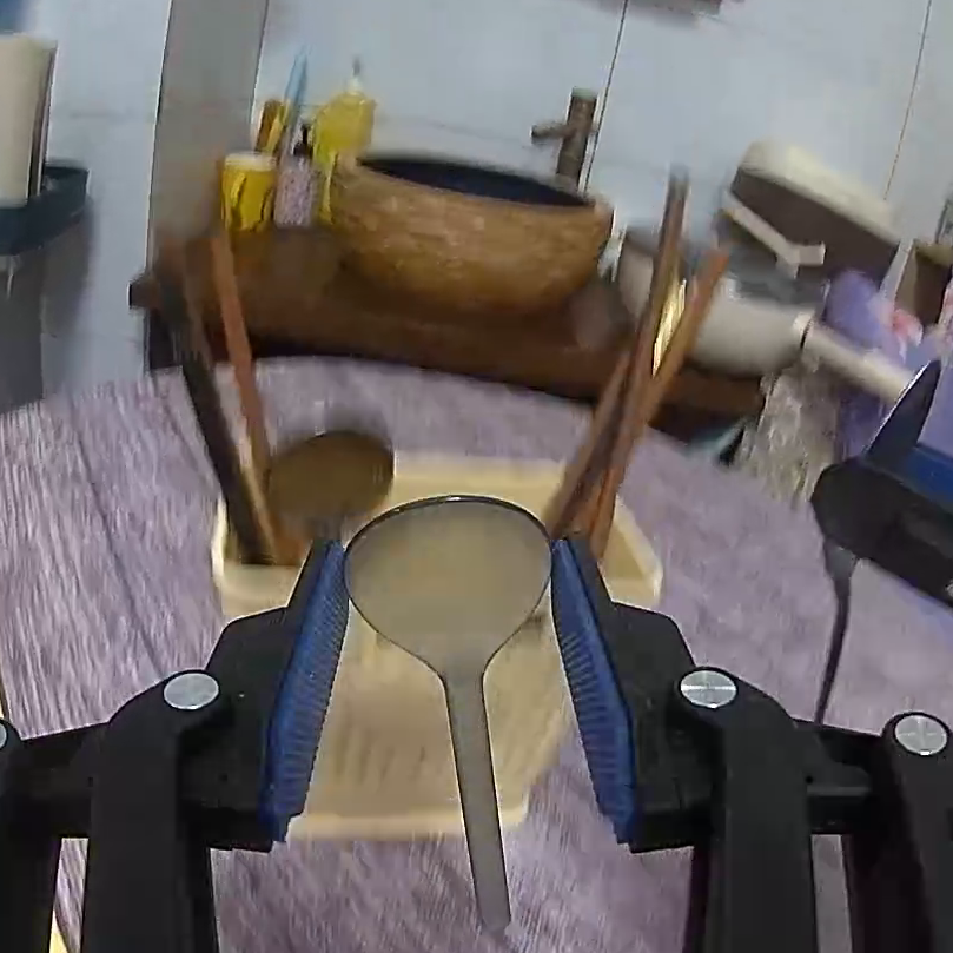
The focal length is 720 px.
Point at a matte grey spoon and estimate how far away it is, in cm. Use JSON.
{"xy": [449, 575], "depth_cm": 12.7}
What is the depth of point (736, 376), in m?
0.863
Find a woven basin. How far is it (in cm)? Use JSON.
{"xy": [456, 235], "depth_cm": 80.9}
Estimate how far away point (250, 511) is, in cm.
21.8
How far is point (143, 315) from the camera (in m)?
0.893
